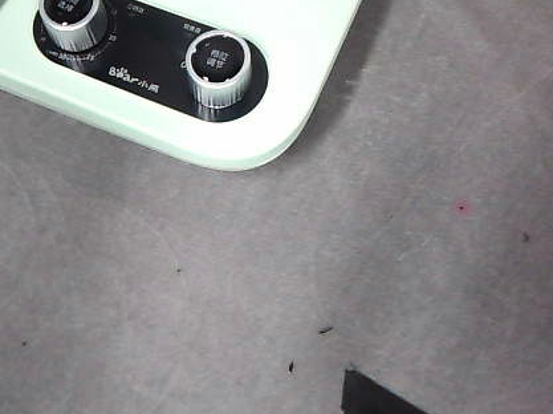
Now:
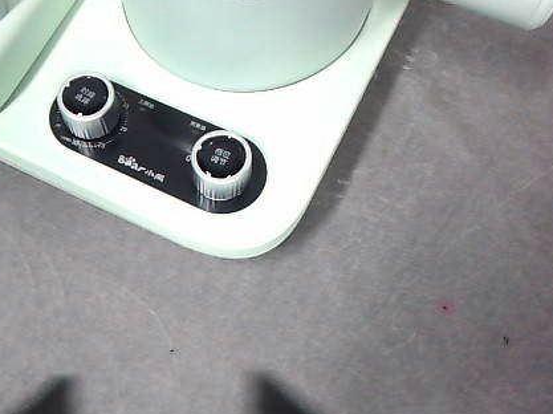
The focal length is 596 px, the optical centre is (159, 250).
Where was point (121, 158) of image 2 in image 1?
[112, 70]
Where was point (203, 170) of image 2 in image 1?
[200, 75]
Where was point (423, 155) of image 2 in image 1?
[436, 48]
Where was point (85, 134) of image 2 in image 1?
[72, 46]
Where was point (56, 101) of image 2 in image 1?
[38, 12]
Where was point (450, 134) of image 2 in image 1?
[465, 23]
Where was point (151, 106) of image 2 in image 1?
[141, 11]
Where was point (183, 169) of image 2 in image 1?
[179, 76]
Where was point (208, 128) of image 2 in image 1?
[203, 29]
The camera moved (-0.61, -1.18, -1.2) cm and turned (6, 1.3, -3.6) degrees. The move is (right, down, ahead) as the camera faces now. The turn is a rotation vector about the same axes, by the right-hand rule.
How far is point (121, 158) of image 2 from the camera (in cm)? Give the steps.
Match in image 1: (112, 70)
Lens distortion: small
Without the rotation = (112, 70) rotated by (-6, -1.3, 3.6) degrees = (109, 133)
Parallax in y = 133 − 158 = -25 px
Pixels from centre = 133 − 250 = -117 px
Depth = (focal length × move down − pixels from centre × move ahead) ÷ parallax = (596 × (-1.18) − (-117) × (-1.2)) ÷ (-25) = (-703.28 − 140.4) ÷ (-25) = -843.68 ÷ (-25) = 33.7 cm
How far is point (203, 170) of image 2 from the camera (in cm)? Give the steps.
Match in image 1: (200, 75)
Lens distortion: small
Without the rotation = (200, 75) rotated by (-6, -1.3, 3.6) degrees = (194, 144)
Parallax in y = 144 − 170 = -26 px
Pixels from centre = 144 − 250 = -106 px
Depth = (focal length × move down − pixels from centre × move ahead) ÷ parallax = (596 × (-1.18) − (-106) × (-1.2)) ÷ (-26) = (-703.28 − 127.2) ÷ (-26) = -830.48 ÷ (-26) = 31.9 cm
